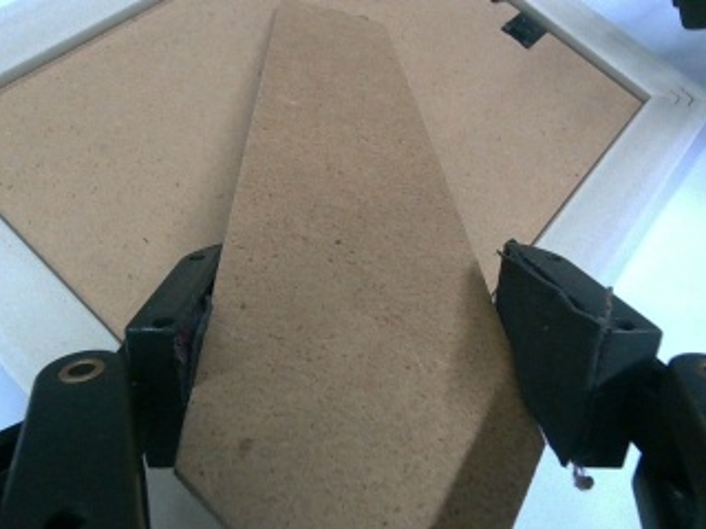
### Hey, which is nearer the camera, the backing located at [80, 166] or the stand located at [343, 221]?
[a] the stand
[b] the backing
[a] the stand

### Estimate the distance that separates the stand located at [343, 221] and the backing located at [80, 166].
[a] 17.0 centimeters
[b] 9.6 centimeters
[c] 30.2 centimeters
[b] 9.6 centimeters

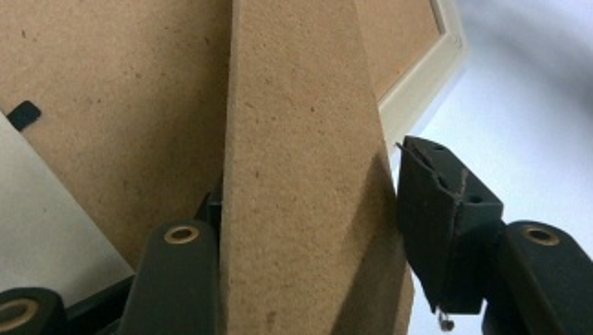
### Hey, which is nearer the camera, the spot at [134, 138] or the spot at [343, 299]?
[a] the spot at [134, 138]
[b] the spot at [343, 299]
[b] the spot at [343, 299]

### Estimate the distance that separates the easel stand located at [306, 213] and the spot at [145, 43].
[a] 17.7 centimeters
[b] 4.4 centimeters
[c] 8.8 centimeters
[c] 8.8 centimeters

